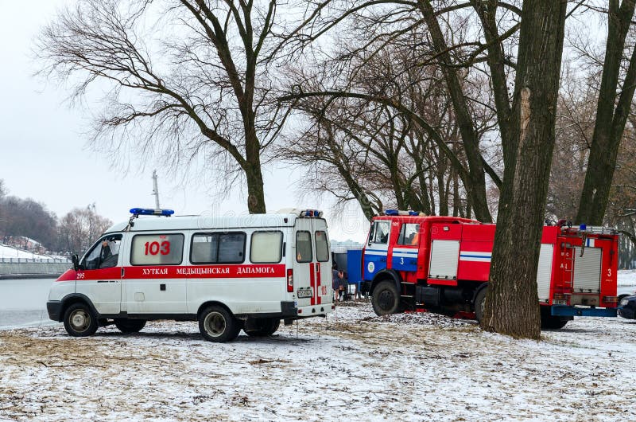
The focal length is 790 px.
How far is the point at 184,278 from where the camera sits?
48.6 ft

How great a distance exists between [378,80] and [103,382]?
1207 cm

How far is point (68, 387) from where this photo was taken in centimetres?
890

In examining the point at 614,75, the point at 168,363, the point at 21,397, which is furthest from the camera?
the point at 614,75

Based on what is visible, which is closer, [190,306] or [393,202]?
[190,306]

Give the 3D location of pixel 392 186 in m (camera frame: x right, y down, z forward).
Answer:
(3.90, -1.27, 41.25)

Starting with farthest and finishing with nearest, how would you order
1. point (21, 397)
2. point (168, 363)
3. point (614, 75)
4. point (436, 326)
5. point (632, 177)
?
1. point (632, 177)
2. point (614, 75)
3. point (436, 326)
4. point (168, 363)
5. point (21, 397)

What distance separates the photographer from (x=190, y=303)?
14.7m

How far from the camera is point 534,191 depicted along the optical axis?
15320 mm

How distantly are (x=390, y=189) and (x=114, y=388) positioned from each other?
33768mm

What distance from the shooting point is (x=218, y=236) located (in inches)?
581

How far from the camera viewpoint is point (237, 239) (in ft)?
47.7

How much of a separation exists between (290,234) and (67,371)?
5222 millimetres

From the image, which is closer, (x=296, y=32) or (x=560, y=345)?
(x=560, y=345)

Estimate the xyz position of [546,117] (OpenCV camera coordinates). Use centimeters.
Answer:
(446, -182, 1534)

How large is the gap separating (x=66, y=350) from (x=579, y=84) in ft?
83.3

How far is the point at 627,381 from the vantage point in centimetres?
1068

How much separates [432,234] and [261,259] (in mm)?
8099

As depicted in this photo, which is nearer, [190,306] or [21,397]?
[21,397]

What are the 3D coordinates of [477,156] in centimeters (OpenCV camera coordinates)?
(450, -154, 2220)

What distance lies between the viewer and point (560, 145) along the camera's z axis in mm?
38094

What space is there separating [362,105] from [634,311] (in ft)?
32.0

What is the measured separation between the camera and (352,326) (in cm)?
1719
